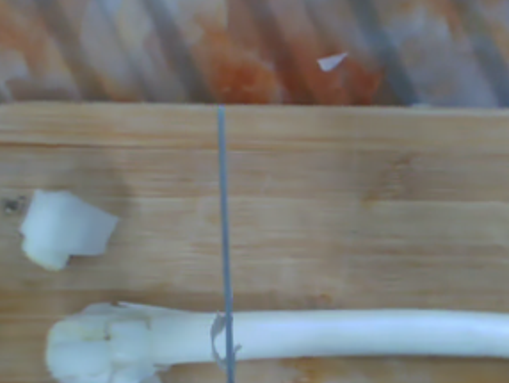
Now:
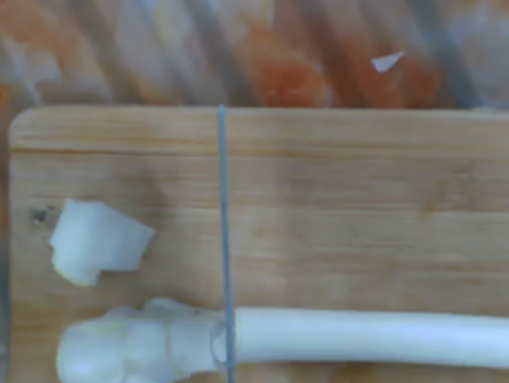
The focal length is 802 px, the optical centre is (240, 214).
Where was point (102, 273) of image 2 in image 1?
[70, 257]
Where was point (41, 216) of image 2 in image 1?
[13, 205]
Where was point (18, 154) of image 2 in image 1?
out of view
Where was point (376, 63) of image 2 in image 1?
[322, 63]
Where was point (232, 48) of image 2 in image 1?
[191, 49]
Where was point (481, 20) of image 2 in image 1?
[421, 22]
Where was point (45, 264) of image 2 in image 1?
[17, 250]
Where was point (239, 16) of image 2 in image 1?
[195, 19]
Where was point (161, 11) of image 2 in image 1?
[124, 14]
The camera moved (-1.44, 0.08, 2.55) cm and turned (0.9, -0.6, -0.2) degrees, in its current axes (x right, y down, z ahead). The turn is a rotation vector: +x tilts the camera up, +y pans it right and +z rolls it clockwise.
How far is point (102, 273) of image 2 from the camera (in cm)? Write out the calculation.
Match in image 1: (70, 257)
Lens distortion: small
Without the rotation = (70, 257) rotated by (-0.9, 0.6, 0.2) degrees = (78, 269)
Disparity in x = 78 - 102 = -24 px
Pixels from centre = 78 - 240 = -162 px
Depth = (focal length * move right - pixels from centre * move ahead) / disparity = (802 * (-1.44) - (-162) * 2.55) / (-24) = (-1154.88 - (-413.1)) / (-24) = -741.78 / (-24) = 30.9 cm
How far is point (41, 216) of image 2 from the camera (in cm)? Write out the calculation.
Match in image 1: (13, 205)
Lens distortion: small
Without the rotation = (13, 205) rotated by (-0.9, 0.6, 0.2) degrees = (22, 217)
Disparity in x = 22 - 41 = -19 px
Pixels from centre = 22 - 240 = -218 px
Depth = (focal length * move right - pixels from centre * move ahead) / disparity = (802 * (-1.44) - (-218) * 2.55) / (-19) = (-1154.88 - (-555.9)) / (-19) = -598.98 / (-19) = 31.5 cm
